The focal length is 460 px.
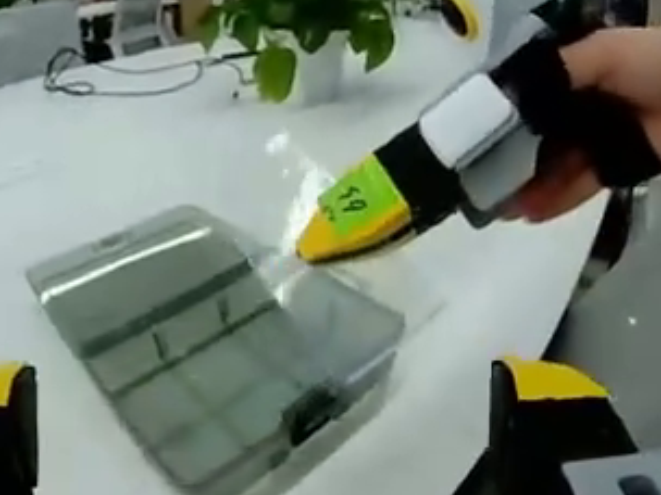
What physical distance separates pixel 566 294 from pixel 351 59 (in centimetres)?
86.2

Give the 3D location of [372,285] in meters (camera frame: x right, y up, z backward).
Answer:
(0.034, -0.031, -0.368)

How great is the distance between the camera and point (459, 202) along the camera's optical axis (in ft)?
0.57

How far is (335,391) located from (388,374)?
68 millimetres

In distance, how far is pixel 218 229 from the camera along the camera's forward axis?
1.210 feet

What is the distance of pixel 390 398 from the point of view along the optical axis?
0.911ft

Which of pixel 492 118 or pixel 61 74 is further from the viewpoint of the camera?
pixel 61 74

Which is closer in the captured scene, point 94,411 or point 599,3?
point 599,3

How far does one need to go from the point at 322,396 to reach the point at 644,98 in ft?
0.67

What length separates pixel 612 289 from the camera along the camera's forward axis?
0.30 metres

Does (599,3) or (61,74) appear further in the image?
(61,74)

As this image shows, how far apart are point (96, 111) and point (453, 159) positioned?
2.416ft

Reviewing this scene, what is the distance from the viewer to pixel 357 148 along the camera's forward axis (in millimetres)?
597

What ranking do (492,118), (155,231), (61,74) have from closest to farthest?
(492,118) < (155,231) < (61,74)

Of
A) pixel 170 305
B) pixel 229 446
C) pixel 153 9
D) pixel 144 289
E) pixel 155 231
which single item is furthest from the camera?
pixel 153 9

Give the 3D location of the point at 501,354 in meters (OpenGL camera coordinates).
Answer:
(0.123, -0.080, -0.308)

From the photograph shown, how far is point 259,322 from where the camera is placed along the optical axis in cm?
32.6

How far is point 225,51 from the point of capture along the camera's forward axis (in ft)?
3.66

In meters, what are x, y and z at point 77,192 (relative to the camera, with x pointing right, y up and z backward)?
(-0.286, 0.056, -0.462)

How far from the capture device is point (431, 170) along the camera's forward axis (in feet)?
0.52

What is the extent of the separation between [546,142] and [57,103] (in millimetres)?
866

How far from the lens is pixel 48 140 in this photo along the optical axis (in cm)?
58.6

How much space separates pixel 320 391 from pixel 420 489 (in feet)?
0.27
